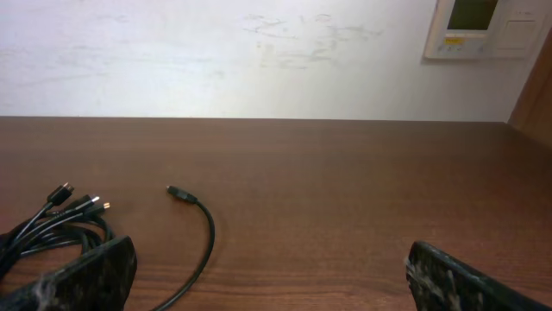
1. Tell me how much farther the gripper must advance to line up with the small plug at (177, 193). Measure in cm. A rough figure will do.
The small plug at (177, 193): 24 centimeters.
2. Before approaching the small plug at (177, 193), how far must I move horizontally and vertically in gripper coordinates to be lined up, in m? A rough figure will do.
Shift 0.13 meters left and 0.13 meters down.
